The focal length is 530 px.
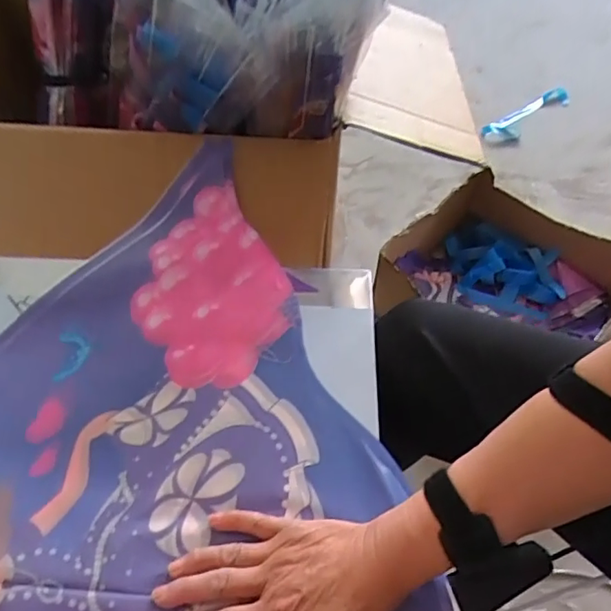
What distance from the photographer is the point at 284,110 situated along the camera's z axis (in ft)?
2.193

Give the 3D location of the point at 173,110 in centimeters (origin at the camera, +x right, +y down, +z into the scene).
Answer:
(-15.2, -22.5, 61.6)

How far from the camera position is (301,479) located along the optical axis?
44.4cm

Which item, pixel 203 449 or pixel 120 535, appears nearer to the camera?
pixel 120 535

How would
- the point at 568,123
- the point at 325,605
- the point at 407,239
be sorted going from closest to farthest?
the point at 325,605, the point at 407,239, the point at 568,123

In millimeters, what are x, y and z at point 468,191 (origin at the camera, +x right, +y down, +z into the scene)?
(331, -231, 1084)

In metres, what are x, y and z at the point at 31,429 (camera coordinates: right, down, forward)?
(-0.236, 0.107, 0.460)

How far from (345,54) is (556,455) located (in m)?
0.415

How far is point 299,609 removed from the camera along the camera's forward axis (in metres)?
0.359

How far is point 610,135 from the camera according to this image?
1374 mm

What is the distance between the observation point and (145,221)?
588 mm

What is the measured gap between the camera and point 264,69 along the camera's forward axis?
1.749ft

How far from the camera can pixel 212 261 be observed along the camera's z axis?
0.569 meters

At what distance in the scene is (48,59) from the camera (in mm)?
883

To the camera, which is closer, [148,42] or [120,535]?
[120,535]

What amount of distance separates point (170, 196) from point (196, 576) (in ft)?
1.271

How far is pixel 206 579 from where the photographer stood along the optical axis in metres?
0.381

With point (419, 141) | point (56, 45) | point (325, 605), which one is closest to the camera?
point (325, 605)

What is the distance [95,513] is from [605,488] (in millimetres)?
364

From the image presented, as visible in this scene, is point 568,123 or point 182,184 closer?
point 182,184

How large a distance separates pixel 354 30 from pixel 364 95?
16.6 cm

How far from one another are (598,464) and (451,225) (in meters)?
0.851

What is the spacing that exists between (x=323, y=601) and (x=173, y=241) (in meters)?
0.385
